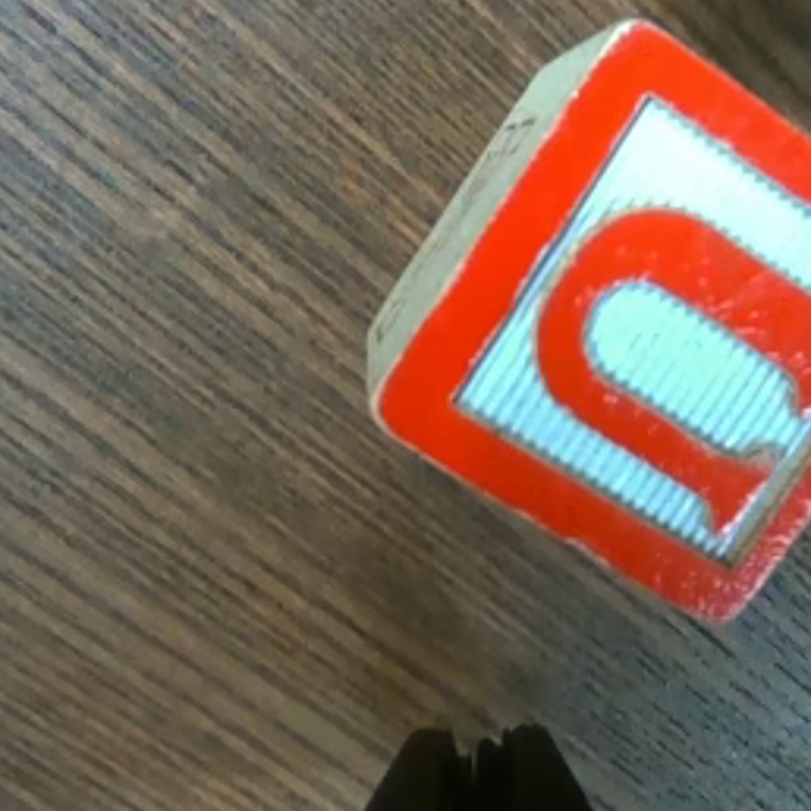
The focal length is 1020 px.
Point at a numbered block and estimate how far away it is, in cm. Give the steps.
Pixel: (677, 306)
Opposite edges: (518, 511), (797, 131)
Apparent span = √((797 - 518)² + (511 - 131)²) = 471 px
Actual span ≈ 3.0 cm
Distance from the camera = focal length × actual span / apparent span = 1020 × 3.0 / 471 = 6.5 cm
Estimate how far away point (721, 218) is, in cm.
6.4
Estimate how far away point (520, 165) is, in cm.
6.3
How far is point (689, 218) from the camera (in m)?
0.063
